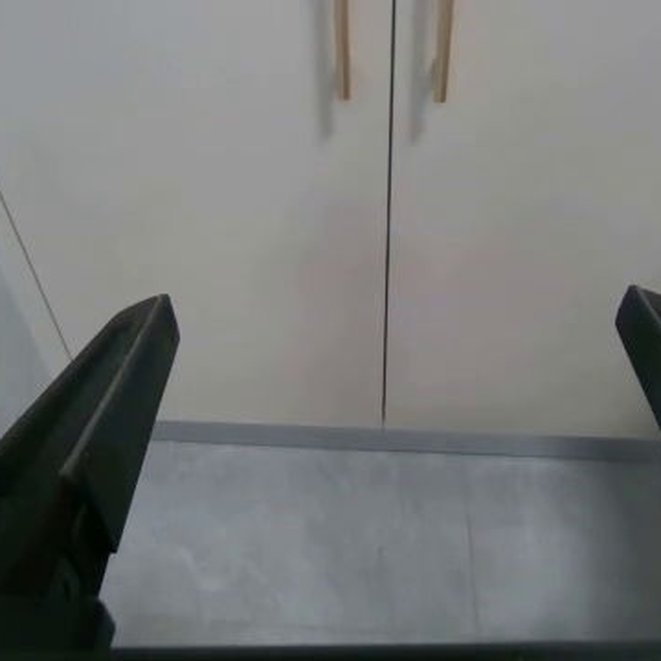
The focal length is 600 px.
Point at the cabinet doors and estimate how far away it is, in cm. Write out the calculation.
Position in the image: (377, 202)
Opposite edges: (10, 213), (386, 213)
Span in pixels = 386 − 10 = 376 px
Actual span ≈ 40.3 cm
Depth = focal length × actual span ÷ span in pixels = 600 × 40.3 ÷ 376 = 64.3 cm
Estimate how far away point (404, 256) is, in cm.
64.7
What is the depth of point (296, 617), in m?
0.77
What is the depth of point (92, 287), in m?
0.70
